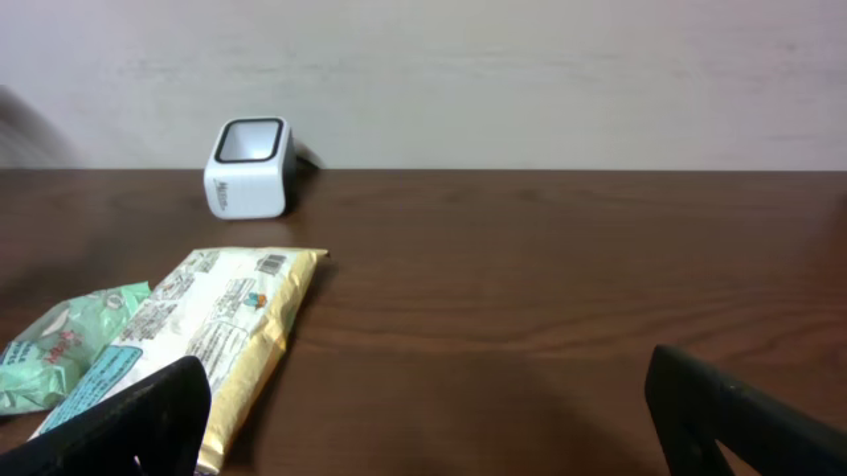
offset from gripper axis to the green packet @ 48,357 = Left: 240 mm, down: 113 mm.
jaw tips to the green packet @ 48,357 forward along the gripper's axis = 143 mm.
